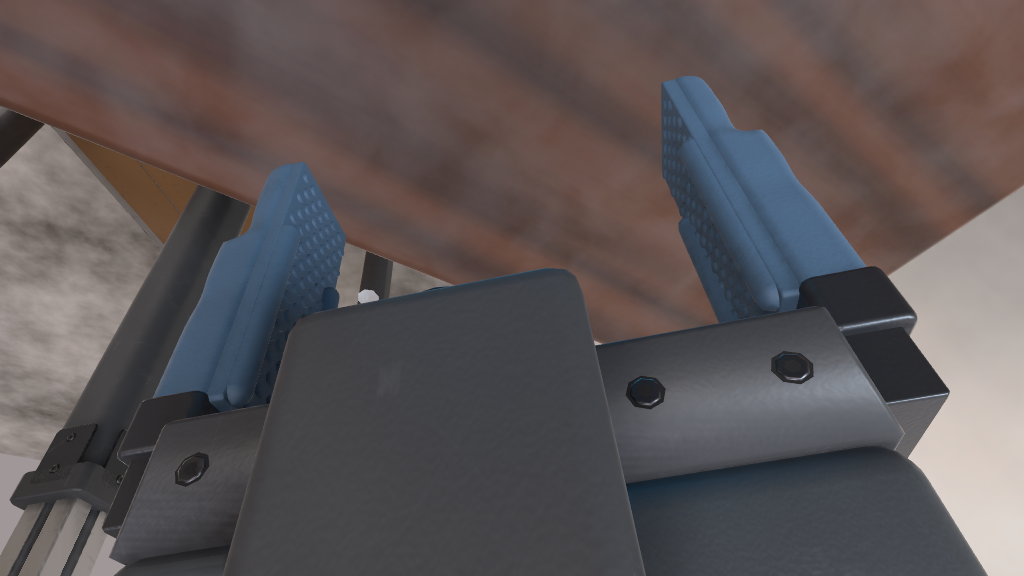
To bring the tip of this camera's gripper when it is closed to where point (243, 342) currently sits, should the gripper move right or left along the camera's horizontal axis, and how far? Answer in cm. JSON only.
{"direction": "left", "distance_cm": 4.4}

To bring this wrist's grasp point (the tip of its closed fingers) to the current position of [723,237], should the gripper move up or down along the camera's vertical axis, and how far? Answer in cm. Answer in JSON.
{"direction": "down", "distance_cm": 2.4}

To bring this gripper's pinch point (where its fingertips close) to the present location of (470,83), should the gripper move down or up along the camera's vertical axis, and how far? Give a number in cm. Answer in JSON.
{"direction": "up", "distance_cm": 5.1}

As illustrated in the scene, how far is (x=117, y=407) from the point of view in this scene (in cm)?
42.1

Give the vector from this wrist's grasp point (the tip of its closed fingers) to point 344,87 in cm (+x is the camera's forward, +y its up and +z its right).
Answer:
(7.3, 4.8, -6.2)

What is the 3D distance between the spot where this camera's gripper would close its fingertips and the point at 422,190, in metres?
0.12

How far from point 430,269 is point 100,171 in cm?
118.7

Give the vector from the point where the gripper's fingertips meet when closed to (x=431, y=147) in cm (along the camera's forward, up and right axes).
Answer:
(9.6, 2.9, -3.0)

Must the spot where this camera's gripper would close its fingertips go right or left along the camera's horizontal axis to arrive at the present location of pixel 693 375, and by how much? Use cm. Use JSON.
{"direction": "right", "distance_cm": 2.9}

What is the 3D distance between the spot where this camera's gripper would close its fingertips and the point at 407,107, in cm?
10.0

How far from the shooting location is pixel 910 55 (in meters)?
0.23

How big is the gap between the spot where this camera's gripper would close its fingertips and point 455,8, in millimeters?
91

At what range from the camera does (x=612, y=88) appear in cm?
23.6

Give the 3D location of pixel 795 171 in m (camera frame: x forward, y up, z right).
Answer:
(0.274, 0.057, 0.140)

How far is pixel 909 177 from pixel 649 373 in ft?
0.94

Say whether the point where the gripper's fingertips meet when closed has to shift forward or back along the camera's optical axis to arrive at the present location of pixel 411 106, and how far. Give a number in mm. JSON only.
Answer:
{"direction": "forward", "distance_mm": 81}

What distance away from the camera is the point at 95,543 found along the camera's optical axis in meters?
0.38

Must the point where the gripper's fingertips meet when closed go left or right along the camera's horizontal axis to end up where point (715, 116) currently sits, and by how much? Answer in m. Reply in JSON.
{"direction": "right", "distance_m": 0.052}

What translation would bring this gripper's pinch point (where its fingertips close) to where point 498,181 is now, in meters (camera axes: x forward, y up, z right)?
(0.112, 0.017, 0.000)

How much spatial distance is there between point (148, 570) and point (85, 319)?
2000 millimetres
